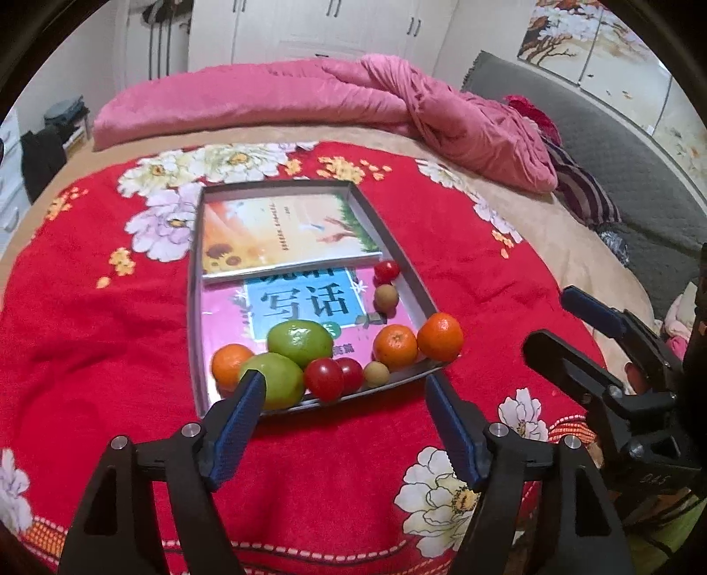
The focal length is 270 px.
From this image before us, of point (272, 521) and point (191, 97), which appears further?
point (191, 97)

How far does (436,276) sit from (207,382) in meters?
0.282

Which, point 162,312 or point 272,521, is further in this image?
point 162,312

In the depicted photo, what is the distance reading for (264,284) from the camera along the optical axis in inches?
10.68

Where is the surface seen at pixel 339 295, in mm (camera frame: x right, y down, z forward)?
(-10, -7, 285)

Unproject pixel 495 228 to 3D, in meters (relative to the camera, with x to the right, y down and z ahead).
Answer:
(0.270, -0.137, 0.437)

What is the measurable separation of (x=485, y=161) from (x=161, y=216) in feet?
2.505

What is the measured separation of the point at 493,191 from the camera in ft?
1.965

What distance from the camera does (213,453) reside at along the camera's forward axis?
0.065 metres

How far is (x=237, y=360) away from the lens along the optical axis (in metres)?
0.187

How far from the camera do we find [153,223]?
0.279 metres

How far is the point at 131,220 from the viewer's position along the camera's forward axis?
0.271 metres

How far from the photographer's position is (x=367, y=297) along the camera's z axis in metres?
0.293

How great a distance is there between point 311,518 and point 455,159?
79.8 cm

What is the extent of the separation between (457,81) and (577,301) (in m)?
2.522

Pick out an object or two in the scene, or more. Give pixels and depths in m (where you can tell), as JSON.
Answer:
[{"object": "bed", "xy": [553, 230], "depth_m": 0.564}, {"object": "blanket", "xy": [89, 319]}, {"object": "longan", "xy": [385, 297], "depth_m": 0.275}, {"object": "tray", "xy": [195, 310], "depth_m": 0.218}]

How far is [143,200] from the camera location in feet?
0.970

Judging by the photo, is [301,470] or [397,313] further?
[397,313]
